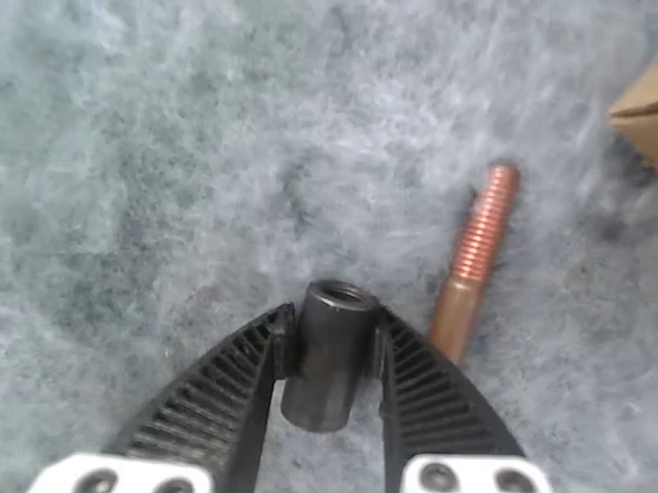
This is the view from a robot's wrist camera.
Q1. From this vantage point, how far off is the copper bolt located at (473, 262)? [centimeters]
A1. Around 11.1 cm.

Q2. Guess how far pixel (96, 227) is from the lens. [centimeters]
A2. Maybe 12.4 cm.

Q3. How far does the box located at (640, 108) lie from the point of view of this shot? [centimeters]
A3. It's about 9.5 cm away.

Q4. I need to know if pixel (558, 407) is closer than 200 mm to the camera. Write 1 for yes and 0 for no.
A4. 1

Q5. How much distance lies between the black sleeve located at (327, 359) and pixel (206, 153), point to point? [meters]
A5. roughly 0.060 m

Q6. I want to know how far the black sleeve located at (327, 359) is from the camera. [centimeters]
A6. About 11.3 cm from the camera.

